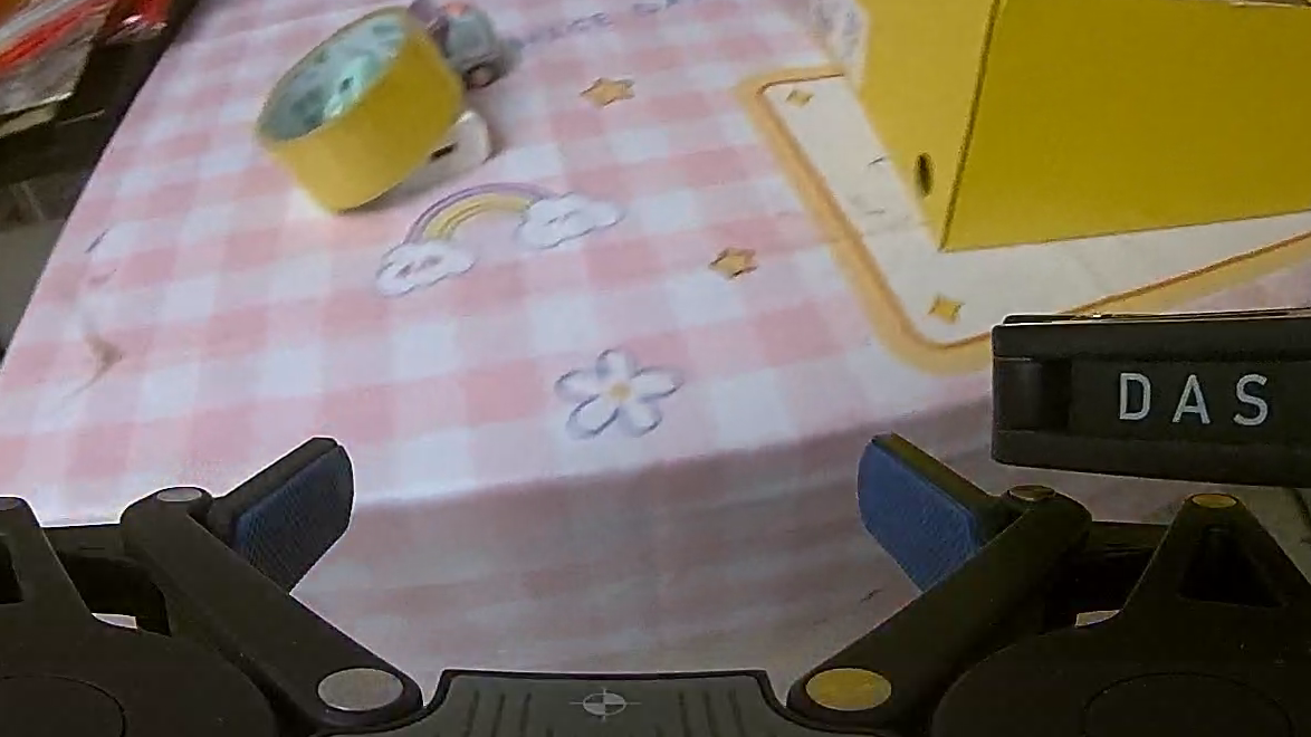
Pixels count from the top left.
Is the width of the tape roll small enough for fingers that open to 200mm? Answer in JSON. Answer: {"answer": true}
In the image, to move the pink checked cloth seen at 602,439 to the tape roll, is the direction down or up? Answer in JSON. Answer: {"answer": "up"}
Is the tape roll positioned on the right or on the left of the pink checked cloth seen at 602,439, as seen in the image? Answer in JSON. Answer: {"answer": "left"}
